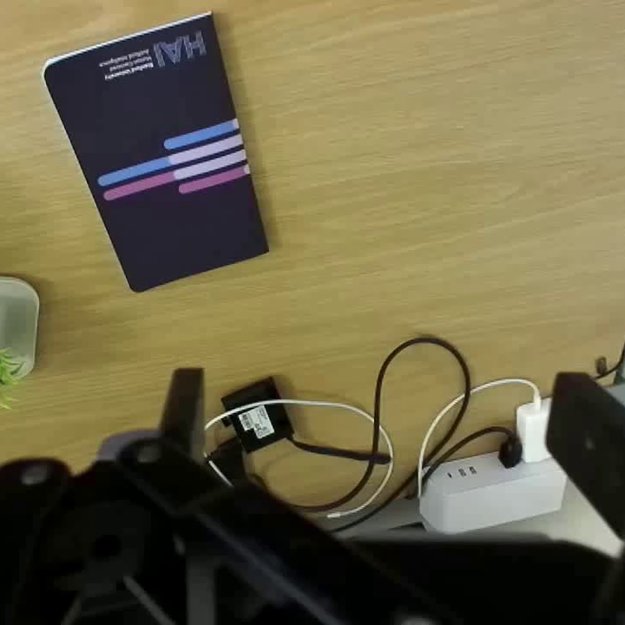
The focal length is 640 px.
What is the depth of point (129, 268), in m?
0.585
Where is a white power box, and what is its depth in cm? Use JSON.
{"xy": [480, 496], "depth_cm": 81.0}
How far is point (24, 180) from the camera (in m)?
0.525
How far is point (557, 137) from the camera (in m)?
0.596
